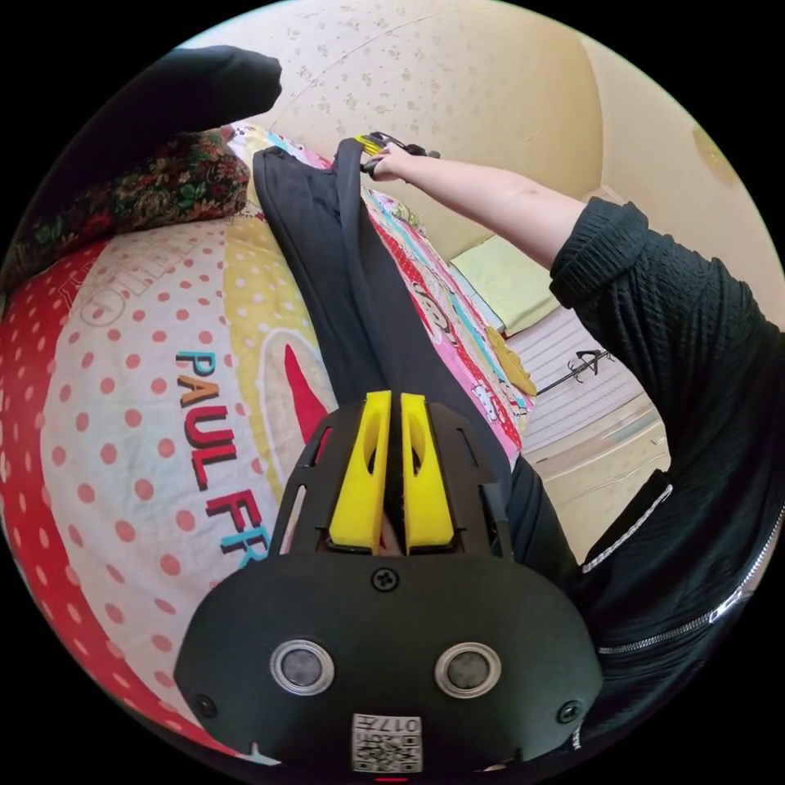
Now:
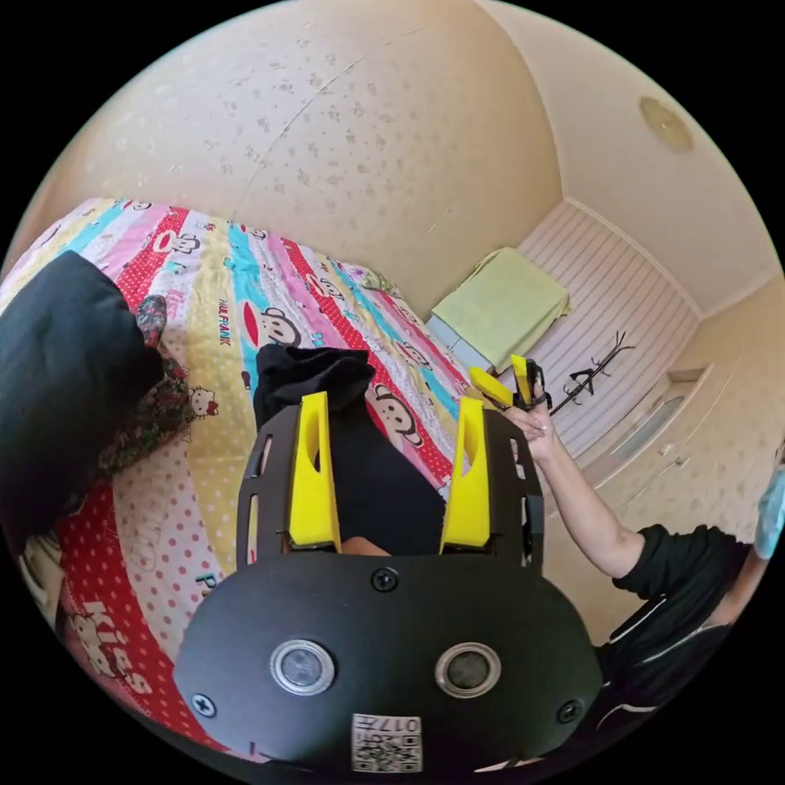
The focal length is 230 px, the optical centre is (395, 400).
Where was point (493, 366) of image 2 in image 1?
[504, 327]
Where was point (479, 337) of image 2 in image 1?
[494, 295]
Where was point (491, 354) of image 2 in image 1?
[505, 314]
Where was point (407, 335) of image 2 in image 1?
[434, 266]
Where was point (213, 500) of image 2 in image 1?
[246, 276]
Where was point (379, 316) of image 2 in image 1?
[408, 240]
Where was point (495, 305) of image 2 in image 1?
[515, 268]
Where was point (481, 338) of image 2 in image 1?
[496, 297]
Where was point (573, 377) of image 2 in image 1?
[579, 355]
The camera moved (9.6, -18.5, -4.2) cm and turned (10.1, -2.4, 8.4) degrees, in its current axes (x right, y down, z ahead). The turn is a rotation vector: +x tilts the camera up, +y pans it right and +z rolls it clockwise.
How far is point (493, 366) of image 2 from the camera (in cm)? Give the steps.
Same point in image 1: (504, 327)
Lens distortion: too large to triangulate
Depth ≈ 233.0 cm
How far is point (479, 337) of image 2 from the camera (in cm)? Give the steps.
Same point in image 1: (494, 295)
Lens distortion: too large to triangulate
Depth ≈ 233.0 cm
